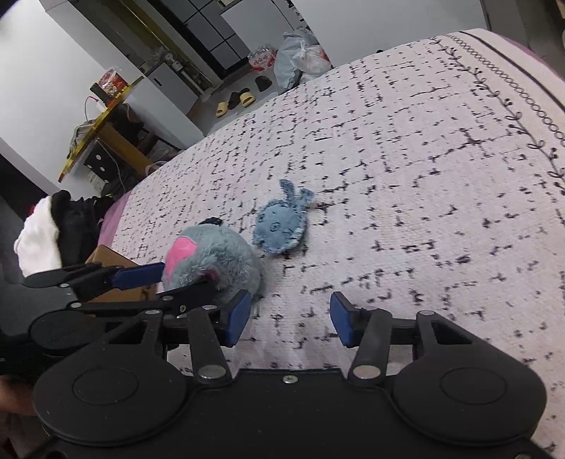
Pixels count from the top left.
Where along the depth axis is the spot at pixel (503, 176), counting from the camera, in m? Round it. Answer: Relative to the camera, the spot at pixel (503, 176) sits at a depth of 0.15 meters.
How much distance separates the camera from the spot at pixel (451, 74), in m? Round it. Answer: The distance from the camera to the spot at pixel (451, 74) is 0.23 meters.
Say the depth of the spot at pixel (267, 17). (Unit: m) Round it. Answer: The distance between the camera and the spot at pixel (267, 17) comes out to 1.78 meters.
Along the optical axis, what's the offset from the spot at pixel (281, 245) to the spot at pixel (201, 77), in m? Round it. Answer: From the camera, the spot at pixel (201, 77) is more distant than the spot at pixel (281, 245) by 2.46 meters.
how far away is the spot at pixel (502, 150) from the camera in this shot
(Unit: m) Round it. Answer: Seen from the camera, the spot at pixel (502, 150) lies at a depth of 0.16 meters.
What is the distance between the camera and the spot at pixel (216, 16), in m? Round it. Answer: The spot at pixel (216, 16) has a depth from the camera of 2.12 meters.
